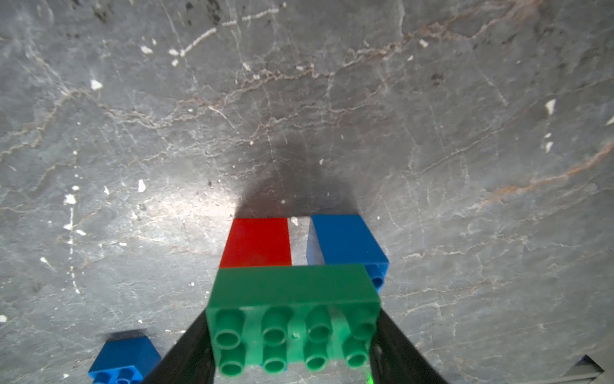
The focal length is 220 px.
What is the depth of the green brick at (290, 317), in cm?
7.8
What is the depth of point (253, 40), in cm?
9.0
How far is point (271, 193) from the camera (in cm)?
12.3
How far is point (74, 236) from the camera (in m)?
0.122
